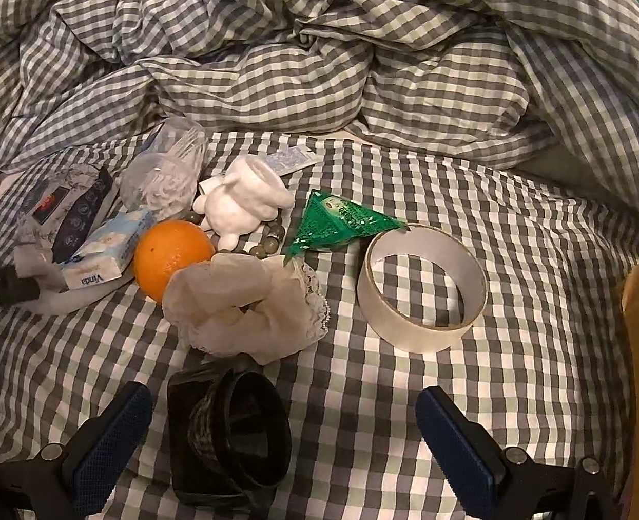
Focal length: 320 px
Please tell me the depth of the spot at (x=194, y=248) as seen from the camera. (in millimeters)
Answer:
Close to 183mm.
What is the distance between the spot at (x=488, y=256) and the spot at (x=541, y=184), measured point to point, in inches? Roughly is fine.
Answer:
roughly 6in
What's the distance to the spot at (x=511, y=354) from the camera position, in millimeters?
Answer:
Maybe 179mm.
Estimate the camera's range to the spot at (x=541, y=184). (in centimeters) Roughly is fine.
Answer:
I'd estimate 29cm.
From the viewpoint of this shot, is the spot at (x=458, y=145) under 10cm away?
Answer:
nope
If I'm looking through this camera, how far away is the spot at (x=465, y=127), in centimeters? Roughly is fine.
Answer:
Roughly 28cm from the viewpoint.
